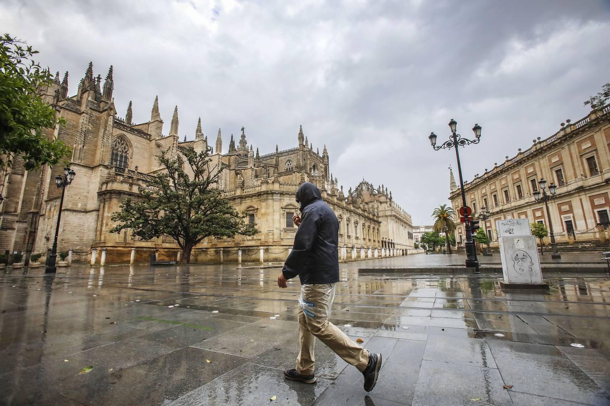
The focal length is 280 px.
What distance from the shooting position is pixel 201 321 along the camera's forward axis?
13.7 feet

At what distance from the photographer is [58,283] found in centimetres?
998

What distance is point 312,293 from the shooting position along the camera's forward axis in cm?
225

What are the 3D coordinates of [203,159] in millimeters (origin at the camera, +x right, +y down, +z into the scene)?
(-8488, -3632, 23141)

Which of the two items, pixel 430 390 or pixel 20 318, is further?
pixel 20 318

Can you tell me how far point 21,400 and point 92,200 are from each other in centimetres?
3030

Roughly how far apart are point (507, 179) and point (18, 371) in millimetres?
44170

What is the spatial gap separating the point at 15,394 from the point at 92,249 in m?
25.0

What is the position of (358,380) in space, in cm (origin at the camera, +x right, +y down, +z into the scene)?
(43, 142, 222)

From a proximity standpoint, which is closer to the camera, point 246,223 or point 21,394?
point 21,394

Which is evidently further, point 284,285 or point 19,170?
point 19,170

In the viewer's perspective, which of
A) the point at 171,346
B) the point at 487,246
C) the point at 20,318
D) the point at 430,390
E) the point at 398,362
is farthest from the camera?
the point at 487,246

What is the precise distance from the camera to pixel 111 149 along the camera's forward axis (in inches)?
1107

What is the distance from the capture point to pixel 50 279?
11.3 metres

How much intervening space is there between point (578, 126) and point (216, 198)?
111 ft

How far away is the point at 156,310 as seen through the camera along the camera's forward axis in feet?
16.5

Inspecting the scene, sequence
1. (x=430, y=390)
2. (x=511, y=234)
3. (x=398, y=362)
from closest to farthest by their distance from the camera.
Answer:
(x=430, y=390), (x=398, y=362), (x=511, y=234)

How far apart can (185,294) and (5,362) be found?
14.7 feet

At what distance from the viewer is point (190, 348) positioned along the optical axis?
302cm

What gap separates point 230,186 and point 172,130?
999cm

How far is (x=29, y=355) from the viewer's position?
2789mm

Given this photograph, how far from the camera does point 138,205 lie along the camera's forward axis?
20719 millimetres

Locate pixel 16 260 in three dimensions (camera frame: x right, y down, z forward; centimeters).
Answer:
(-2619, 527, 2522)
